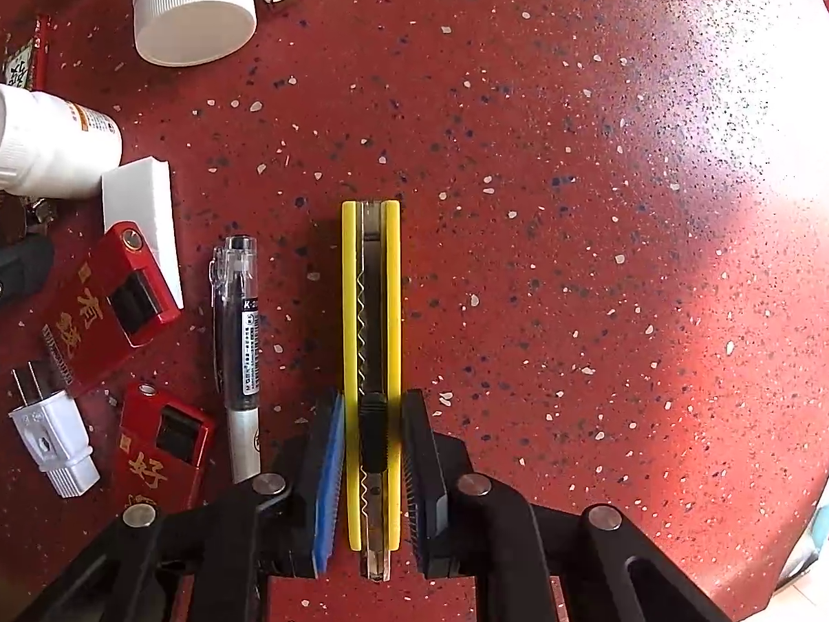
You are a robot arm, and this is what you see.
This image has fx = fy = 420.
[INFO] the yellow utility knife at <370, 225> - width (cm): 1.6
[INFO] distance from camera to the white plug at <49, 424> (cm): 12.5
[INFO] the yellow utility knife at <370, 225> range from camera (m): 0.119
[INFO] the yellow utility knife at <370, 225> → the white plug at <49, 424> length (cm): 14.4
